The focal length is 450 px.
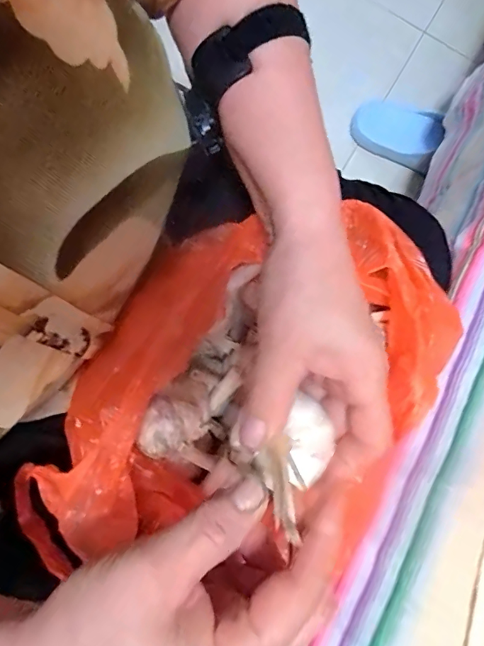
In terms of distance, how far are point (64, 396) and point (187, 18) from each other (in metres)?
0.28

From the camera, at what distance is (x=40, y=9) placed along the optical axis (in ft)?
0.53

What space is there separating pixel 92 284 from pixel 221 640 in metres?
0.18

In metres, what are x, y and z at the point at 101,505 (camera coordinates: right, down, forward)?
(-0.084, 0.107, 0.280)

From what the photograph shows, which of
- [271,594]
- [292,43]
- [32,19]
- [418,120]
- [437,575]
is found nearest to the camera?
[32,19]

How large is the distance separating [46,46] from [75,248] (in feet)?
0.31

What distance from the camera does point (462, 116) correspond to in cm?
58.8

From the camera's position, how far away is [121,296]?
0.927 feet

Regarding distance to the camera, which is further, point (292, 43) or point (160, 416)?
point (160, 416)

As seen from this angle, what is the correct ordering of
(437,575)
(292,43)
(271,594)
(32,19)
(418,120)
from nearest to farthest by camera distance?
(32,19) → (271,594) → (292,43) → (437,575) → (418,120)

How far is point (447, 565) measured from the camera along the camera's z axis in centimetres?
29.9

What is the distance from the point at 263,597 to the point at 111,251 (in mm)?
182

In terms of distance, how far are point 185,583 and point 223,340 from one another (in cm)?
18.7

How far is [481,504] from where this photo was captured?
0.30 meters

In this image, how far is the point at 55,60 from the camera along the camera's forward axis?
172 millimetres

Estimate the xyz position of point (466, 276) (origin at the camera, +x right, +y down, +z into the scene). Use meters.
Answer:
(0.187, -0.040, 0.372)

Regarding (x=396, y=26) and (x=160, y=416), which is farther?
(x=396, y=26)

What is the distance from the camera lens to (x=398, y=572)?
30.7cm

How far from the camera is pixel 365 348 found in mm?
223

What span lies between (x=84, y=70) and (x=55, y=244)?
81 mm

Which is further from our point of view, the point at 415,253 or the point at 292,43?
the point at 415,253

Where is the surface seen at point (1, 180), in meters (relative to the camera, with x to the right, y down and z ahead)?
(-0.100, -0.060, 0.183)

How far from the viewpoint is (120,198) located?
0.23 meters
